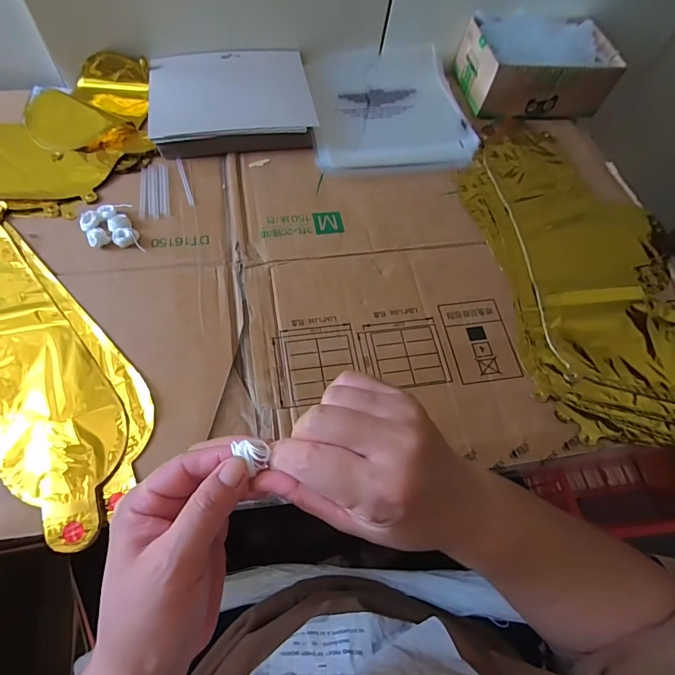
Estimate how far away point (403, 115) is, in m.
0.563
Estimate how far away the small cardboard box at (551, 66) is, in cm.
56.6
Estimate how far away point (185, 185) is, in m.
0.485
